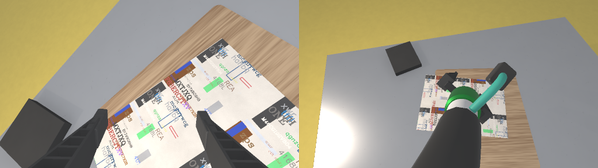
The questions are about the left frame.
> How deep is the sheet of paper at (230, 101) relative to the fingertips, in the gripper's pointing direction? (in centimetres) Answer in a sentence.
Counting only the direction the gripper points, the sheet of paper at (230, 101) is ahead of the jaw tips by 10.1 centimetres.
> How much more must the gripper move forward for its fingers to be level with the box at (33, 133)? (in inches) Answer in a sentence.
In the pointing direction, the distance still to close between the jaws and the box at (33, 133) is 6.2 inches.
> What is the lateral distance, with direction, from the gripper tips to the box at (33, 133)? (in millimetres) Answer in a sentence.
Lining my fingers up with the box at (33, 133) takes a sideways move of 229 millimetres to the left.
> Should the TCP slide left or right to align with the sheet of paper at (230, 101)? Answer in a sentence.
From the hand's current position, the sheet of paper at (230, 101) is to the right.
